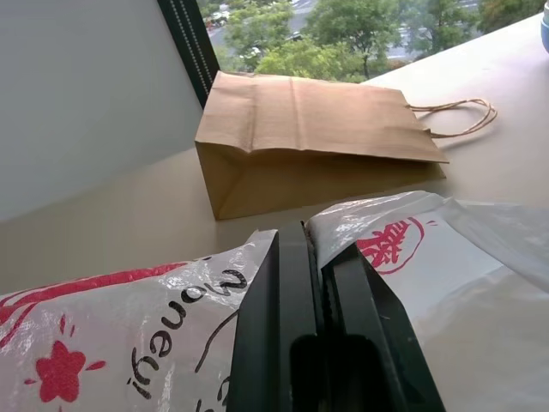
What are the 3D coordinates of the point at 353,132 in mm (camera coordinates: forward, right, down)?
(378, 88, -83)

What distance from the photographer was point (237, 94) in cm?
42.6

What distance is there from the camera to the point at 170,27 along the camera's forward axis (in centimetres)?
75.5

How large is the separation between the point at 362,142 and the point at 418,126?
0.09 m

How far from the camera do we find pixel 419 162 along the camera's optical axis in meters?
0.37

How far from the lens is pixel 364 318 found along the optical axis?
6.1 centimetres

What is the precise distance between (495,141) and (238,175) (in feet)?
0.95

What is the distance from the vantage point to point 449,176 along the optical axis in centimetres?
34.9

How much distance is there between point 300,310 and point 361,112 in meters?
0.40

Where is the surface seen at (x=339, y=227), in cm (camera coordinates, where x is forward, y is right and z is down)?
(8.7, 1.7, 0.5)

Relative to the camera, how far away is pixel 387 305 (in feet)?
0.21

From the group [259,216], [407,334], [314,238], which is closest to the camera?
[407,334]

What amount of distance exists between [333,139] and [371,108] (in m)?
0.11

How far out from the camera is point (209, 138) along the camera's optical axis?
342mm

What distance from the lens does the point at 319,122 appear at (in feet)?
1.27

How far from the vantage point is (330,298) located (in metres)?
0.07

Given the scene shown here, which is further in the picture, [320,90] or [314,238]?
[320,90]

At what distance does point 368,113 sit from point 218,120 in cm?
18.6

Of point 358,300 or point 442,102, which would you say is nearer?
point 358,300

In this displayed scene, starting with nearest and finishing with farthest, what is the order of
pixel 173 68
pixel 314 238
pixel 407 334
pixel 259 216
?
1. pixel 407 334
2. pixel 314 238
3. pixel 259 216
4. pixel 173 68

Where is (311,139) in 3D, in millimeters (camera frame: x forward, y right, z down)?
(359, 39, -72)

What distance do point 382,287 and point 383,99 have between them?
1.471ft

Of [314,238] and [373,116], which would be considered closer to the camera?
[314,238]
